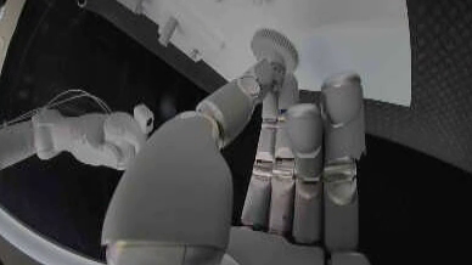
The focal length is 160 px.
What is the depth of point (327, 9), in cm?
10.2
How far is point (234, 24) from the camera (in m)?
0.19
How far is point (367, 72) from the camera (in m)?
0.13
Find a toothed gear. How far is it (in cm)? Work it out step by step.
Location: (267, 43)
Edges: (252, 39), (297, 58)
Size in pixels = sqrt((297 - 252)^2 + (58 - 39)^2) = 49 px
Physical size: about 5.6 cm
Distance = focal length * physical size / size in pixels = 160 * 5.6 / 49 = 18.3 cm
